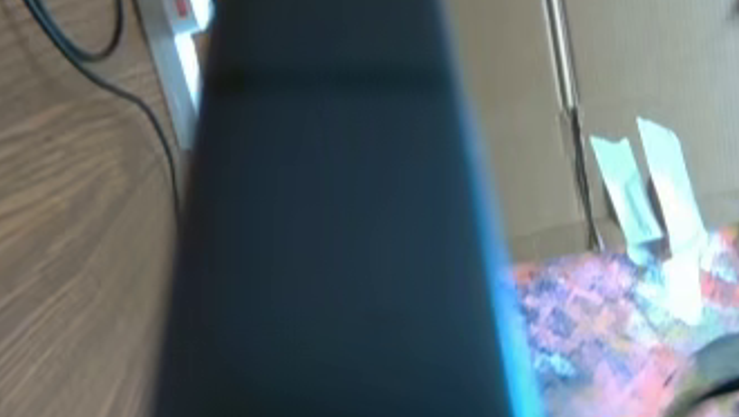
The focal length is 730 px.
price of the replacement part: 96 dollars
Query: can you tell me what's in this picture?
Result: a big blurry dark object fills the middle, with a wood-grain surface and a black cable on the left, and cardboard, pale green strips and a colorful patterned surface on the right.
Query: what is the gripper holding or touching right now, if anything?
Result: can't tell from this view
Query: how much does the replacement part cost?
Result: the replacement part costs 96 dollars.
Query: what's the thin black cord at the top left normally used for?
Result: a cord like that usually carries power or data to a device.
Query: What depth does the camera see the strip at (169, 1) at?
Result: 22.7 inches
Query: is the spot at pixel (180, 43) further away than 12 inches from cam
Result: yes
